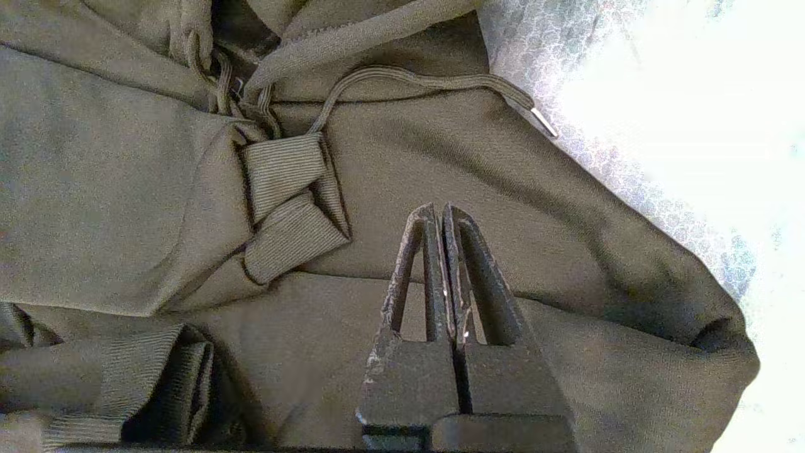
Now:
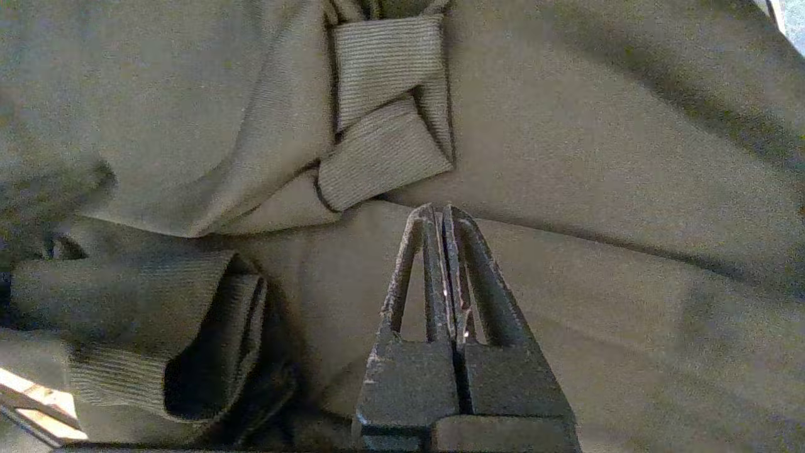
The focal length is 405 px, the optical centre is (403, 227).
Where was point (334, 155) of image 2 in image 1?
[255, 241]
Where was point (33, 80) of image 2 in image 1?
[14, 197]
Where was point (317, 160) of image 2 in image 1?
[242, 245]
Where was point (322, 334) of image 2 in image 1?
[264, 388]
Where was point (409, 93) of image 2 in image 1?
[307, 188]
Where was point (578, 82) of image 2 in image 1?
[425, 172]
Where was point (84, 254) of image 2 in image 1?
[58, 340]
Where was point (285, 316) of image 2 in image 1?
[233, 376]
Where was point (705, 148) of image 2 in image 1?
[520, 212]
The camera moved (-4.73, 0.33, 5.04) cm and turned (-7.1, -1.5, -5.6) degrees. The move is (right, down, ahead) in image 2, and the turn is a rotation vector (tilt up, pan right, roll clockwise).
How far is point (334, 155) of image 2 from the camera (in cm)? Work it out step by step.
Same point in image 1: (255, 241)
Lens distortion: small
Corrected for the turn = (255, 241) rotated by (7.1, 1.5, 5.6) degrees = (268, 177)
Shift in x = 268 - 334 = -66 px
Pixels from centre = 268 - 403 = -135 px
Depth = (focal length * move right - pixels from centre * move ahead) / shift = (405 * (-4.73) - (-135) * 5.04) / (-66) = (-1915.65 - (-680.4)) / (-66) = -1235.25 / (-66) = 18.7 cm
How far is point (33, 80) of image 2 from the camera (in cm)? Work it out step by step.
Same point in image 1: (14, 197)
Lens distortion: small
Corrected for the turn = (14, 197) rotated by (7.1, 1.5, 5.6) degrees = (33, 110)
Shift in y = 110 - 80 = 30 px
Pixels from centre = 110 - 227 = -117 px
Depth = (focal length * move down - pixels from centre * move ahead) / shift = (405 * 0.33 - (-117) * 5.04) / 30 = (133.65 - (-589.68)) / 30 = 723.33 / 30 = 24.1 cm
